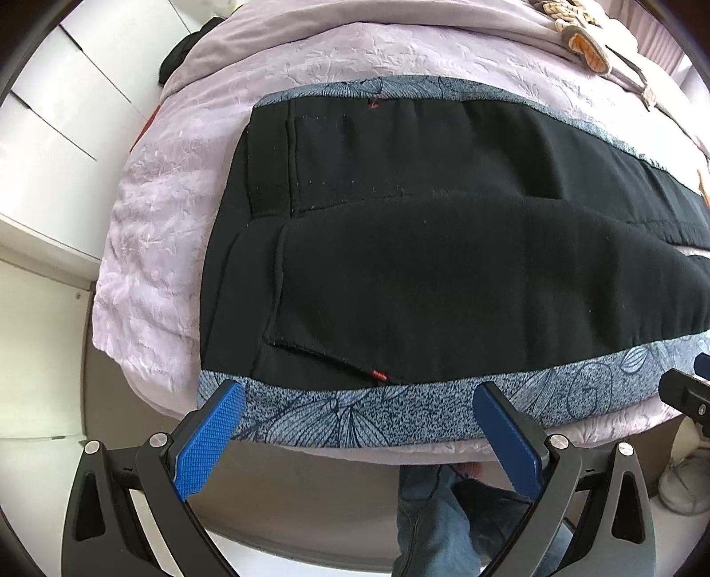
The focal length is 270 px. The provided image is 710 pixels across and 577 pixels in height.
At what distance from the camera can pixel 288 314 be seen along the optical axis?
0.175 metres

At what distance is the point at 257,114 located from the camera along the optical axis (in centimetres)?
21.0

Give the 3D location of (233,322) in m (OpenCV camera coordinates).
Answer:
(-0.084, 0.014, 0.172)

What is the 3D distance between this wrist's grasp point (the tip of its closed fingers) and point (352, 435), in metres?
0.043

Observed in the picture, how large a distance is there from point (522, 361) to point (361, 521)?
0.817 metres

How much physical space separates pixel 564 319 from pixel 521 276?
0.140 feet

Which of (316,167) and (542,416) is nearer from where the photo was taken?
(542,416)

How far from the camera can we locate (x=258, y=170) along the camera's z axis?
20.3 centimetres

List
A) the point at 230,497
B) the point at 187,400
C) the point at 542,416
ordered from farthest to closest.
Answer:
the point at 230,497, the point at 187,400, the point at 542,416

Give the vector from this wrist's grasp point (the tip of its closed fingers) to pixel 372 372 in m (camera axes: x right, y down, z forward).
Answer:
(0.009, 0.007, 0.027)

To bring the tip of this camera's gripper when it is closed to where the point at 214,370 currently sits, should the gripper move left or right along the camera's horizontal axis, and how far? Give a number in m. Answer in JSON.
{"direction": "left", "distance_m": 0.094}

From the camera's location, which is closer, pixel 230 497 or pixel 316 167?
pixel 316 167

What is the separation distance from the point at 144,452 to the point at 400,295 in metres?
0.151

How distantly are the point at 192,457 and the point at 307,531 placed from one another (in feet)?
3.062

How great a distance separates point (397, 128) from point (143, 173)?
1.052 ft

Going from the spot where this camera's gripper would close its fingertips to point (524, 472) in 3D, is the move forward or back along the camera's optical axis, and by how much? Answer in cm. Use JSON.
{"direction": "back", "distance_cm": 7.4}

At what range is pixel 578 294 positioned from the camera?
0.461ft

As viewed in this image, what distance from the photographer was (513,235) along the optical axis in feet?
0.497

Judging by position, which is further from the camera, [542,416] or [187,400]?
[187,400]

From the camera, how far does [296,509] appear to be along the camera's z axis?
0.667 meters

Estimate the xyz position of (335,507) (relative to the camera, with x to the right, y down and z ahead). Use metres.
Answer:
(-0.065, 0.627, 0.658)

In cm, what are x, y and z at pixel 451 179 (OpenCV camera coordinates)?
(7.3, -9.4, 18.6)

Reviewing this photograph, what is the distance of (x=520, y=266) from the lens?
0.494 ft

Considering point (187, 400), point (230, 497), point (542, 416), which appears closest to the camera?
point (542, 416)

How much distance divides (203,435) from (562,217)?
229mm

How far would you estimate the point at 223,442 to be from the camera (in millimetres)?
83

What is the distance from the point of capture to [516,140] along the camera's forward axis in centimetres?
18.1
